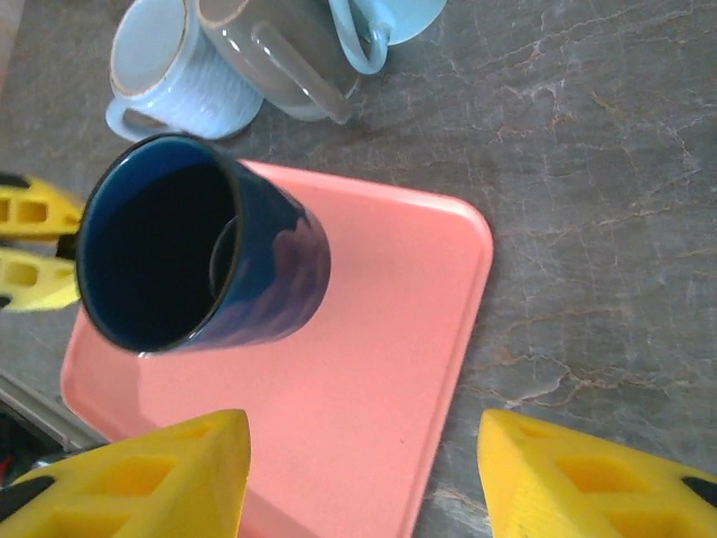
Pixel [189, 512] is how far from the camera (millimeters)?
63
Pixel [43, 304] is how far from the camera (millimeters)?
192
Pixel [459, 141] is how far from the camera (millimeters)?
288
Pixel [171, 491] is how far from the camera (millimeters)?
60
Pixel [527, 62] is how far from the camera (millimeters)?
275
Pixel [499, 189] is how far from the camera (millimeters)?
272
